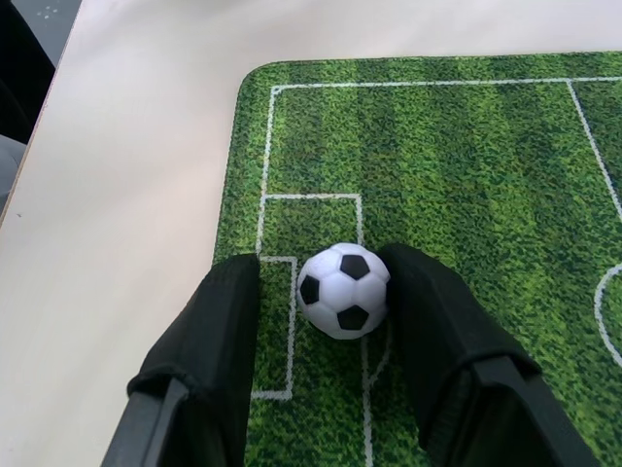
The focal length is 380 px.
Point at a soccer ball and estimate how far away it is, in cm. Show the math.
Position in the image: (344, 291)
Opposite edges: (340, 340), (345, 243)
Size in pixels = sqrt((345 - 340)^2 + (340 - 243)^2) = 97 px
True size: about 2.2 cm
Distance from the camera = focal length * true size / size in pixels = 380 * 2.2 / 97 = 8.6 cm
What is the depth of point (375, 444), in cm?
8.5
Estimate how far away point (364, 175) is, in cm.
12.3
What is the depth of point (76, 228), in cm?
12.1
